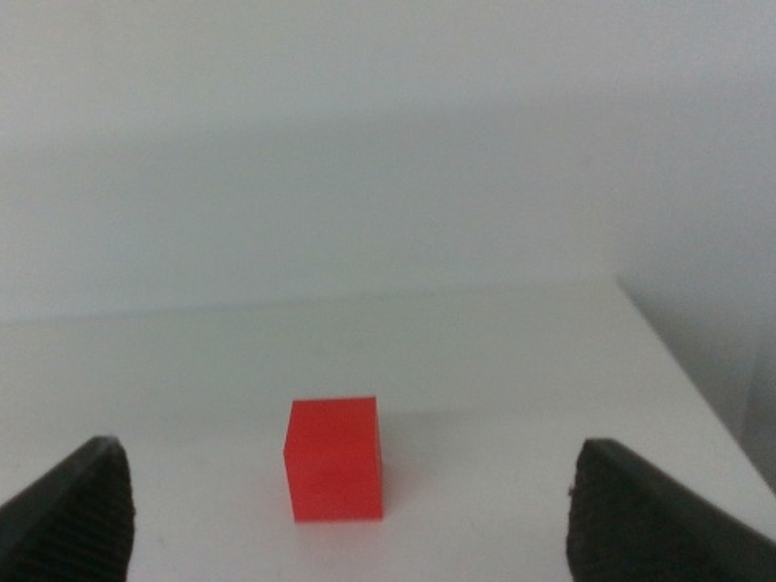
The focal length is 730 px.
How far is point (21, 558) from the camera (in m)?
0.078
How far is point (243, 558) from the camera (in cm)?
39.4
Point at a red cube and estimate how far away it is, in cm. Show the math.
Location: (332, 459)
Edges: (330, 398), (335, 520)
Apparent size = sqrt((335 - 330)^2 + (520 - 398)^2) = 122 px
Physical size: about 6.7 cm
Distance from the camera = focal length * physical size / apparent size = 730 * 6.7 / 122 = 40.1 cm
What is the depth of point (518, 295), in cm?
64.1
